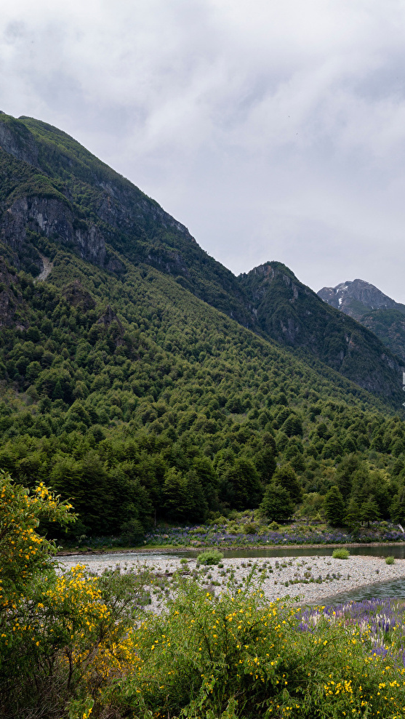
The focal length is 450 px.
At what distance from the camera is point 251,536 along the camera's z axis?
203 ft

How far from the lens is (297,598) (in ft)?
28.3

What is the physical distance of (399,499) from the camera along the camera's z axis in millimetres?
73987

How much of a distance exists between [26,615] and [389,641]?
40.1 ft

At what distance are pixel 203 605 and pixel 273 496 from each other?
70556 mm

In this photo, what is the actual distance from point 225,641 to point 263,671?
2.40 feet

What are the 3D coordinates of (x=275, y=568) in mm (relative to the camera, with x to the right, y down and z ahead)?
(5706, 16412, 34802)

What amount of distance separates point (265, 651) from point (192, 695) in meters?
1.36

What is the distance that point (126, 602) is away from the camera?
10.3 m

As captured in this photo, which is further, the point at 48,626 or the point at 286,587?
the point at 286,587

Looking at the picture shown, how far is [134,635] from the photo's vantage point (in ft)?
27.8

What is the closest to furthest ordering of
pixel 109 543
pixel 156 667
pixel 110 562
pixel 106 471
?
pixel 156 667
pixel 110 562
pixel 109 543
pixel 106 471

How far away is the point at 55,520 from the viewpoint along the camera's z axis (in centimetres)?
770

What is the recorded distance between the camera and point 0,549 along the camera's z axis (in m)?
7.03

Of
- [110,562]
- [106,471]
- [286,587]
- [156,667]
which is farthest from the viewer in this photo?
[106,471]

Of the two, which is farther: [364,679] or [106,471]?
[106,471]

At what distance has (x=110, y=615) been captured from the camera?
9.75 metres

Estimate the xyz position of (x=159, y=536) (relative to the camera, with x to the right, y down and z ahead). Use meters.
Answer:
(-5.75, 24.01, 59.70)

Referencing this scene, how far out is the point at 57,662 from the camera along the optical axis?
874 cm

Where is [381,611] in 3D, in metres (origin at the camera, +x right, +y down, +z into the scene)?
(8.26, 11.75, 20.68)

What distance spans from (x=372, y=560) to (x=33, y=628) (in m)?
41.2

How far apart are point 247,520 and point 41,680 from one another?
229 ft

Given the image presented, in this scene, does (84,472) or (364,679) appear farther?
(84,472)
